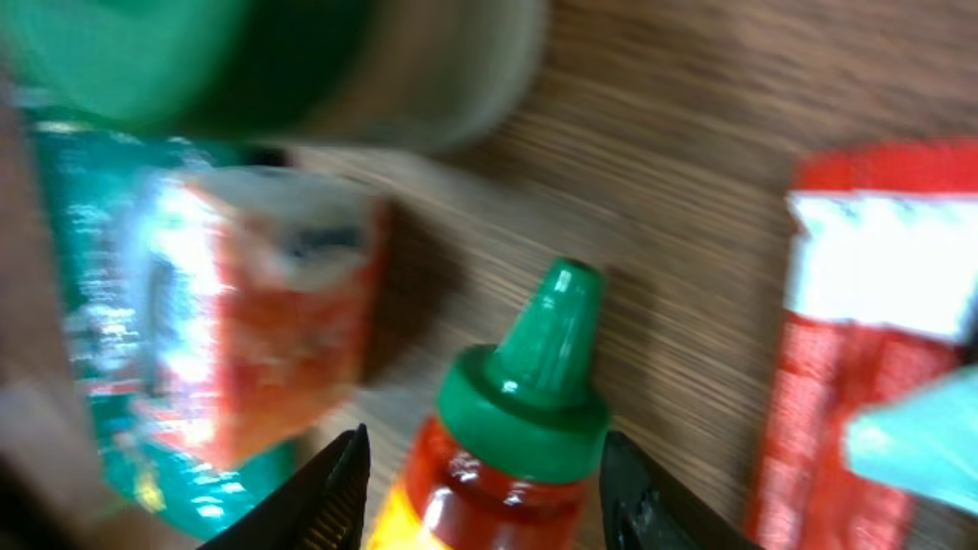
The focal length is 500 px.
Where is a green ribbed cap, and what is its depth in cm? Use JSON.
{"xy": [521, 405], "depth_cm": 10.5}
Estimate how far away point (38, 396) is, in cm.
29.2
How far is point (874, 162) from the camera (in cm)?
8.2
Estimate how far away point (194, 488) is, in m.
0.20
